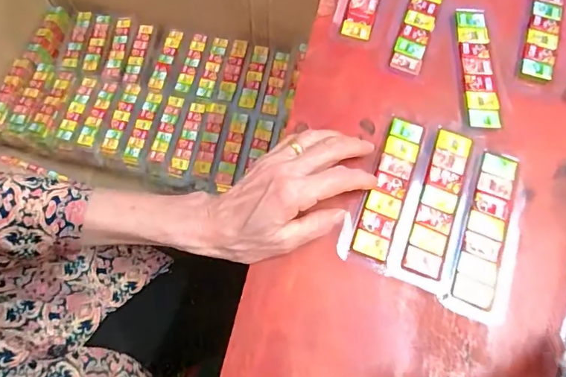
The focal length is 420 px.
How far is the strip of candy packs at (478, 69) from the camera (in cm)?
37.2
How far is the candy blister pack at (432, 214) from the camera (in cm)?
32.6
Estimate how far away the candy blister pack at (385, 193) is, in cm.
33.3
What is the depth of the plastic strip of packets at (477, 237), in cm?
31.8
